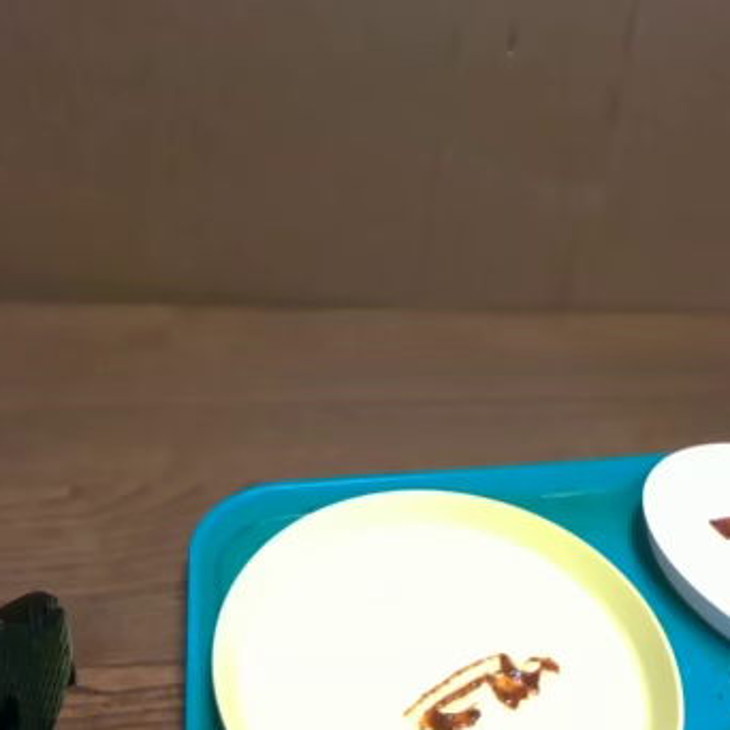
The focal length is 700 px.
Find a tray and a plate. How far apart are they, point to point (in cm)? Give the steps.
Tray: pixel (583, 494), depth ≈ 40.6 cm
Plate: pixel (413, 583), depth ≈ 32.6 cm
Difference in the image plane ≈ 10.5 cm
Depth difference = 40.6 - 32.6 = 8.0 cm
Distance = √(difference in the image plane² + depth difference²) = √(10.5² + 8.0²) = 13.2 cm
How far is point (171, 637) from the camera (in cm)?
29.5
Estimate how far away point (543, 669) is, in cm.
29.1
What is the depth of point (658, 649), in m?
0.288
